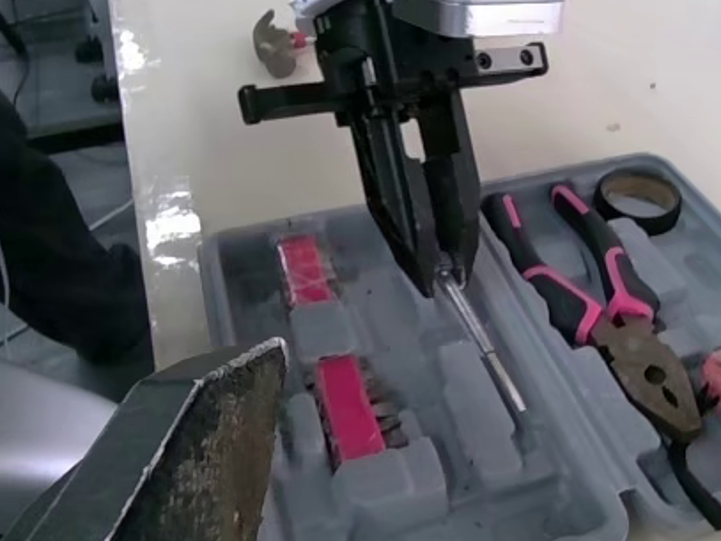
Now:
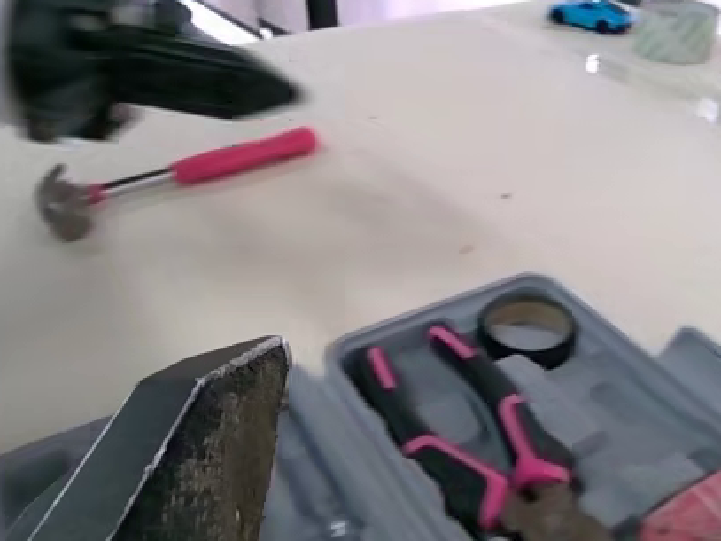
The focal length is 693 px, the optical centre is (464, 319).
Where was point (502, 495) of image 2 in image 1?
[596, 318]
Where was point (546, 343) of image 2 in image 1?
[652, 213]
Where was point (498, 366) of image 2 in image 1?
[608, 224]
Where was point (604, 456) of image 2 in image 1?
[686, 306]
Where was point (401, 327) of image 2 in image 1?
[532, 182]
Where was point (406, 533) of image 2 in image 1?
[519, 329]
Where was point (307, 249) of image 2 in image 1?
hidden
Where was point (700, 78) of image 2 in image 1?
out of view
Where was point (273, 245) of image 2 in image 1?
hidden
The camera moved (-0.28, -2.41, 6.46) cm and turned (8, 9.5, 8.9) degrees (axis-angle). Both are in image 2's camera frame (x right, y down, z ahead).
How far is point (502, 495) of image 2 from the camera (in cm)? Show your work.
In image 1: (596, 318)
Lens distortion: small
Without the rotation = (596, 318) rotated by (-8, -9.5, -8.9) degrees = (486, 403)
Shift in y = 403 - 495 = -92 px
Pixels from centre = 403 - 319 = 84 px
Depth = (focal length * move down - pixels from centre * move ahead) / shift = (693 * (-2.41) - 84 * 6.46) / (-92) = (-1670.13 - 542.64) / (-92) = -2212.77 / (-92) = 24.1 cm
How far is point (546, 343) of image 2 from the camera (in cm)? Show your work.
In image 1: (652, 213)
Lens distortion: small
Without the rotation = (652, 213) rotated by (-8, -9.5, -8.9) degrees = (521, 294)
Shift in y = 294 - 343 = -49 px
Pixels from centre = 294 - 319 = -25 px
Depth = (focal length * move down - pixels from centre * move ahead) / shift = (693 * (-2.41) - (-25) * 6.46) / (-49) = (-1670.13 - (-161.5)) / (-49) = -1508.63 / (-49) = 30.8 cm
